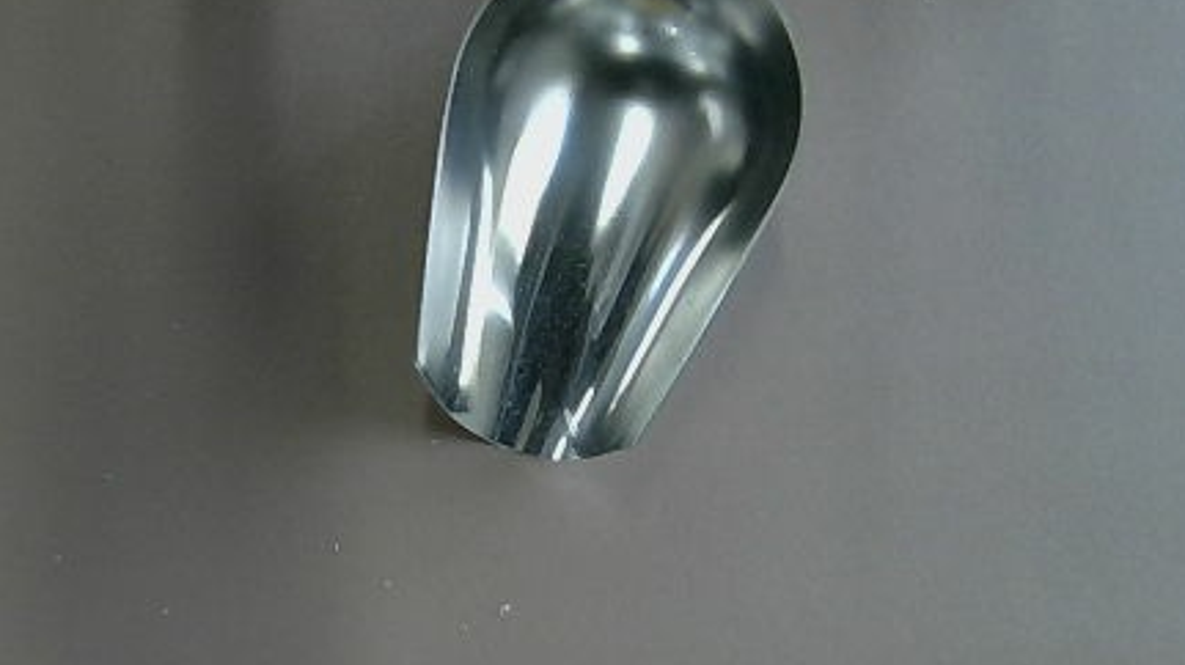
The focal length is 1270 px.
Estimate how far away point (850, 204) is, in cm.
38.5
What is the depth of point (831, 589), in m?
0.378
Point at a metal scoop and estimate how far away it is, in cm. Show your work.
Position in the image: (619, 136)
Edges: (454, 81), (791, 148)
Size in the image = √((791 − 454)² + (148 − 81)²) = 344 px
Physical size ≈ 9.5 cm
Distance from the camera = focal length × physical size ÷ size in the image = 1270 × 9.5 ÷ 344 = 35.1 cm
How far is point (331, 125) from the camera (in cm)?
38.9
